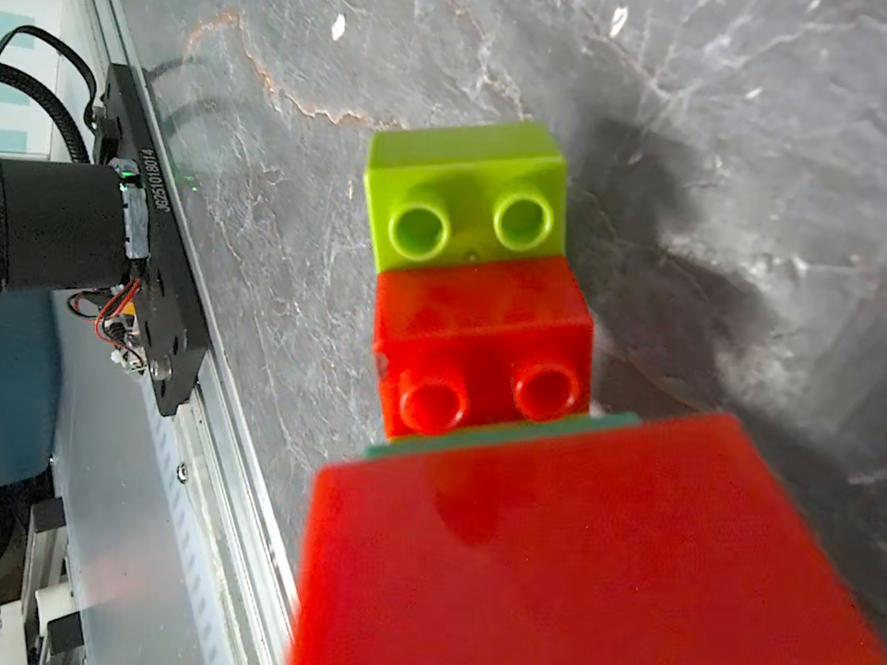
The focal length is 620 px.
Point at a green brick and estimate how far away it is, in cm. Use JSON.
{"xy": [463, 188], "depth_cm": 9.9}
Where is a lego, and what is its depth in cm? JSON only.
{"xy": [481, 334], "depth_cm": 9.0}
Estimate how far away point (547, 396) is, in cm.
9.4
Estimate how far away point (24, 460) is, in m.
0.62
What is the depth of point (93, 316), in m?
0.33
